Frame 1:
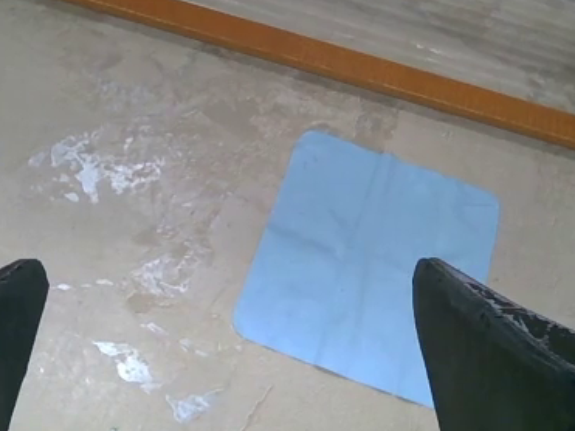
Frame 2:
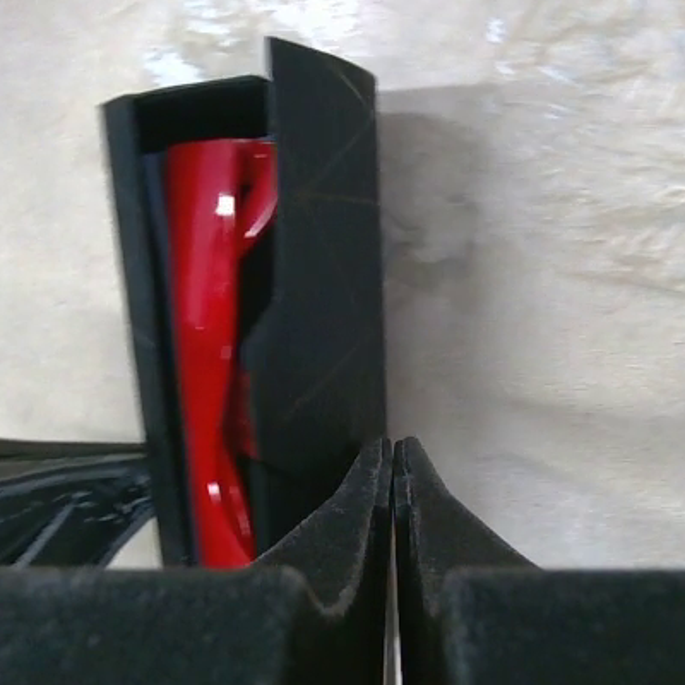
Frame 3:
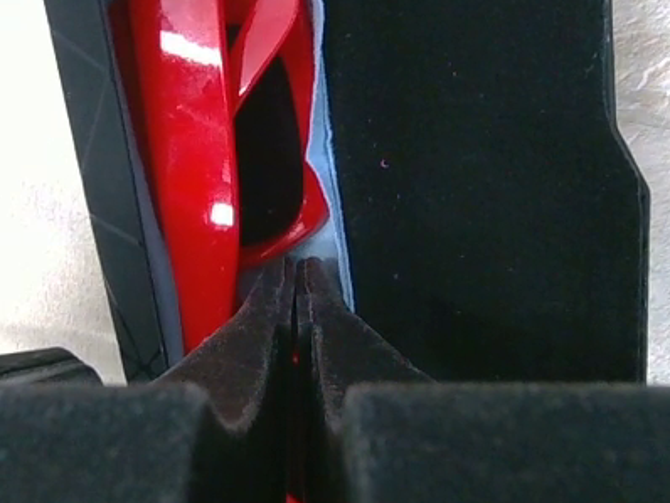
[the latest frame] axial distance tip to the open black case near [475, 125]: 0.4 inches.
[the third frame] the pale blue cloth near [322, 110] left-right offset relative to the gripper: Right 0.2 inches.
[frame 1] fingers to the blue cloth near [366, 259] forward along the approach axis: 4.7 inches.
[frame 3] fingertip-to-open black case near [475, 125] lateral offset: Right 1.4 inches.
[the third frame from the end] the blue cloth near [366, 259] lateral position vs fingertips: Right 2.8 inches.
